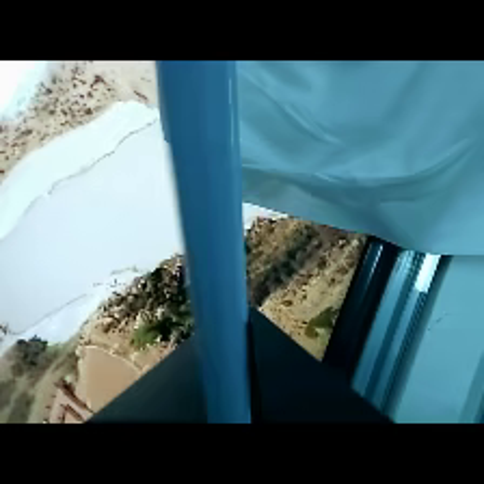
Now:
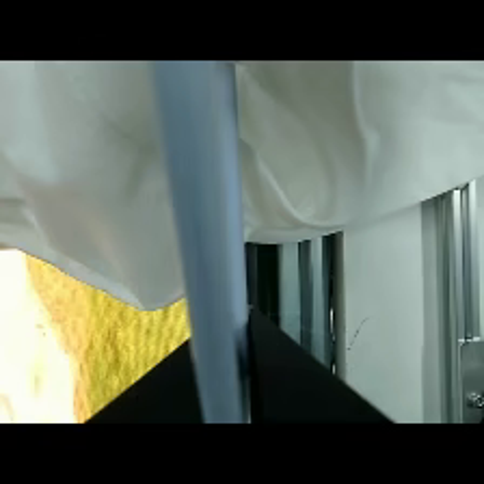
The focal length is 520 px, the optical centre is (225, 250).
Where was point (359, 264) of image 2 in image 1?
[458, 277]
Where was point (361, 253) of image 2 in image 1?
[463, 270]
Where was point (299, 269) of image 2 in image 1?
[414, 262]
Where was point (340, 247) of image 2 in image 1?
[449, 259]
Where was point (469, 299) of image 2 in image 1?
out of view
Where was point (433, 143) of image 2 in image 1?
out of view
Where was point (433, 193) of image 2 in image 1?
out of view
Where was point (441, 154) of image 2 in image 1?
out of view
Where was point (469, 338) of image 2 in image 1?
out of view
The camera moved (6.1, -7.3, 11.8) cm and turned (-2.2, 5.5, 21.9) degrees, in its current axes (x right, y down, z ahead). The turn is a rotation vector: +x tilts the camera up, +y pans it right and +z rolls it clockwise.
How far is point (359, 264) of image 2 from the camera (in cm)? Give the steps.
Same point in image 1: (458, 277)
Lens distortion: small
With the camera's turn undone = (458, 277) rotated by (2.2, -5.5, -21.9) degrees = (392, 180)
Shift in y = 180 - 264 = -84 px
Pixels from centre = 180 - 250 = -70 px
Depth = (focal length × move down - pixels from centre × move ahead) / shift = (520 × (-7.3) - (-70) × 11.8) / (-84) = (-3796 - (-826)) / (-84) = -2970 / (-84) = 35.4 cm
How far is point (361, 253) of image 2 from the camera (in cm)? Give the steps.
Same point in image 1: (463, 270)
Lens distortion: small
With the camera's turn undone = (463, 270) rotated by (2.2, -5.5, -21.9) degrees = (394, 172)
Shift in y = 172 - 253 = -81 px
Pixels from centre = 172 - 250 = -78 px
Depth = (focal length × move down - pixels from centre × move ahead) / shift = (520 × (-7.3) - (-78) × 11.8) / (-81) = (-3796 - (-920.4)) / (-81) = -2875.6 / (-81) = 35.5 cm
